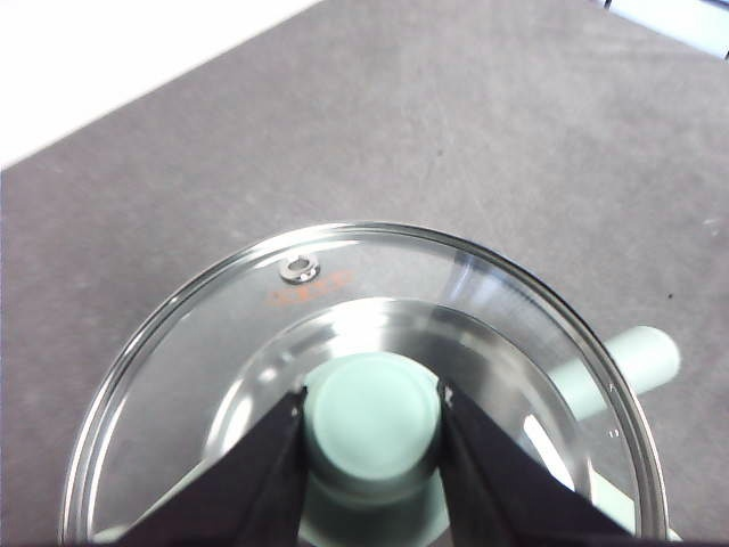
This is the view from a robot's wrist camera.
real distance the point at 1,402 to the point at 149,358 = 29.1 cm
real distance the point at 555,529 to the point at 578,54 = 67.6 cm
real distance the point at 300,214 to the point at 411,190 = 10.8 cm
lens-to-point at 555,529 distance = 6.8 cm
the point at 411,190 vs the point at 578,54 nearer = the point at 411,190
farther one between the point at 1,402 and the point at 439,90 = the point at 439,90
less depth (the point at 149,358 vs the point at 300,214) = the point at 149,358
